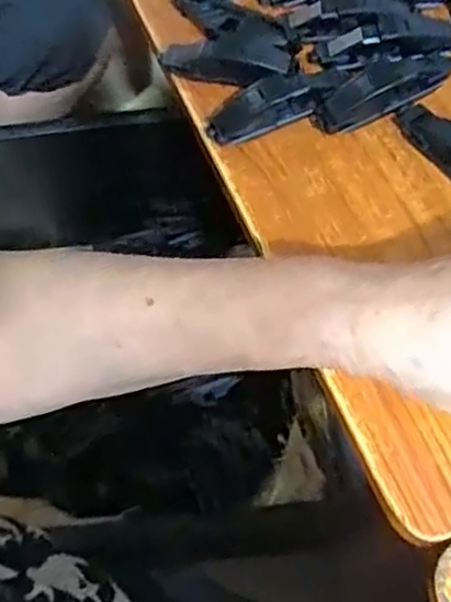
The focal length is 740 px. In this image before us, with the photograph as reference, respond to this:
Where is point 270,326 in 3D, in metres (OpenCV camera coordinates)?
(0.018, 0.009, 0.296)

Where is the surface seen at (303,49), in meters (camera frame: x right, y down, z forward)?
(0.043, -0.140, 0.394)

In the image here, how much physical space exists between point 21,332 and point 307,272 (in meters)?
0.123

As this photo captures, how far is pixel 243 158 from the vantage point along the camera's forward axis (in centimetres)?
37.7

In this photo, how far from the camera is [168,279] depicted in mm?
312

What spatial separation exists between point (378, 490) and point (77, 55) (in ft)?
1.623

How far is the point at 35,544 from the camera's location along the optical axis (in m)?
0.386

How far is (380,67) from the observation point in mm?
375

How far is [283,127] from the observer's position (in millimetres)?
379

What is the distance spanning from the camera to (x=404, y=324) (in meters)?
0.275

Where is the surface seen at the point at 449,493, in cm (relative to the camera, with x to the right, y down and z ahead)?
(9.2, 7.7, 30.5)

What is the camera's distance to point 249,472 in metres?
0.799

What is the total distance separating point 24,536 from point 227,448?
17.15 inches

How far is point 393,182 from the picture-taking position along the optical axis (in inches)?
14.27

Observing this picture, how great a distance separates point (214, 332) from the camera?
0.310 meters
